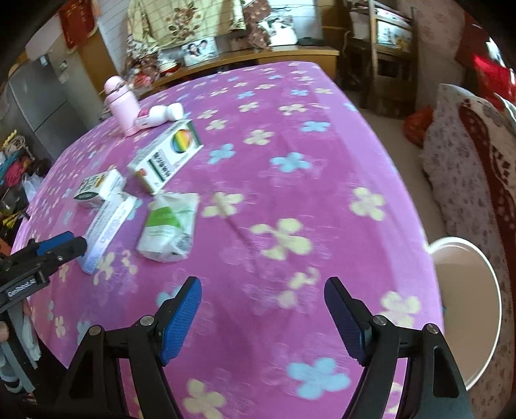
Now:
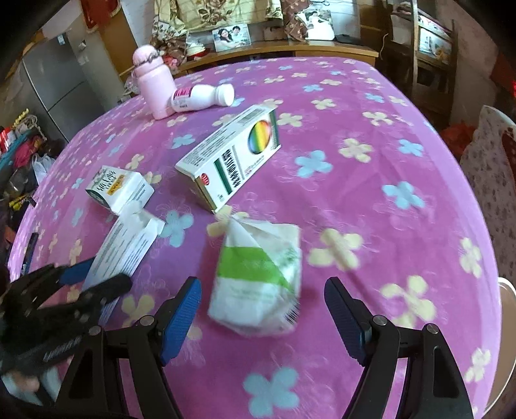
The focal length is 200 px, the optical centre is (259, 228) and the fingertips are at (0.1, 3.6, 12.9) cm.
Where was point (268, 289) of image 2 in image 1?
[168, 228]
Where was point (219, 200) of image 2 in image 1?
[155, 186]
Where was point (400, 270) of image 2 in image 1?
[272, 215]
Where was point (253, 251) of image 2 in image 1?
[164, 209]
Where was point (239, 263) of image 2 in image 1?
[156, 217]
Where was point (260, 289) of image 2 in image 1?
[163, 229]
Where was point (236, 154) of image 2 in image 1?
[164, 154]
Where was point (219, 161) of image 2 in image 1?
[151, 160]
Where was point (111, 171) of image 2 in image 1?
[94, 177]
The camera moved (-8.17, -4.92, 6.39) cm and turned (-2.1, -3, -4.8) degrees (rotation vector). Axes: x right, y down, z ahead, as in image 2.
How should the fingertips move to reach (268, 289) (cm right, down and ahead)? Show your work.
Same point in image 1: (168, 228)
Lens distortion: too large to triangulate
Depth ≈ 11.4 cm
Right of the camera = (x − centre x) × depth ÷ focal length = (268 − 259) × 11.4 ÷ 200 = 0.5 cm
Down from the camera = (y − centre y) × depth ÷ focal length = (289 − 228) × 11.4 ÷ 200 = 3.5 cm
From the fingertips = (right, down, depth) − fingertips = (0.5, 3.5, 11.4) − (0.1, 3.6, 12.9) = (0.4, -0.1, -1.5) cm
Between the fingers? yes
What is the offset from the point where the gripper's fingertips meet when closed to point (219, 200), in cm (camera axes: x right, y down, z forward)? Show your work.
Same point in image 1: (155, 186)
Lens distortion: too large to triangulate
Depth ≈ 16.7 cm
Right of the camera ≈ -3.5 cm
Down from the camera ≈ -2.4 cm
From the fingertips = (right, down, depth) − fingertips = (-3.5, -2.4, 16.7) − (0.1, 3.6, 12.9) = (-3.6, -6.0, 3.8) cm
Between the fingers? no
